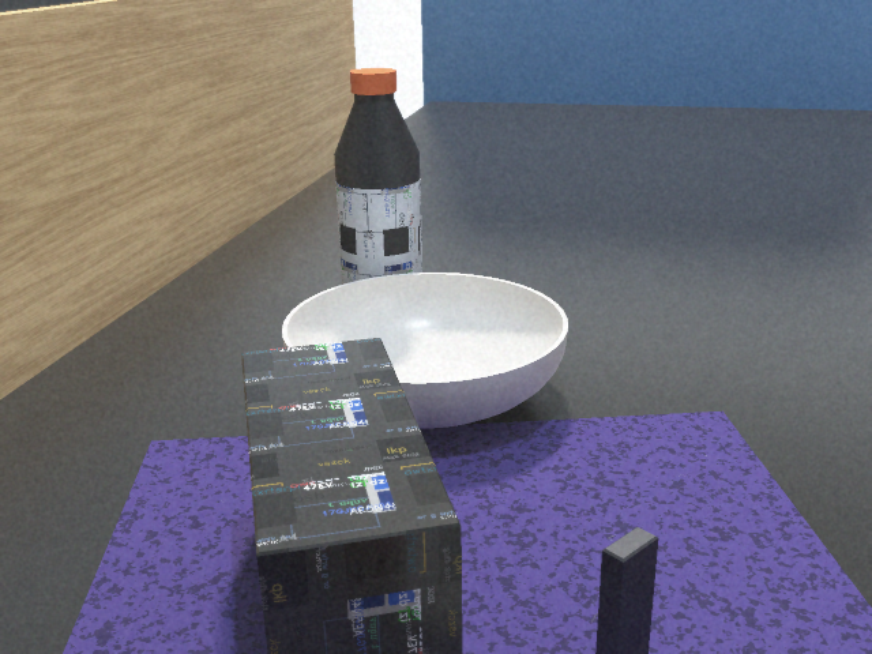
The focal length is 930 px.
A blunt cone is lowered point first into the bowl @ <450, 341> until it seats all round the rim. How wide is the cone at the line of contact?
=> 6 inches
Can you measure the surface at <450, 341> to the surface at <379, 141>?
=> 5 inches
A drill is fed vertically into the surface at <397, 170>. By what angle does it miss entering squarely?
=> 90 deg
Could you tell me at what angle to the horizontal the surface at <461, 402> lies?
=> 76 deg
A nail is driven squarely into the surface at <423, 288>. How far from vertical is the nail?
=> 82 deg
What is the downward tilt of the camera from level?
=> 23 deg
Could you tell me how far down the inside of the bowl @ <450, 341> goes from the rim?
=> 2 inches
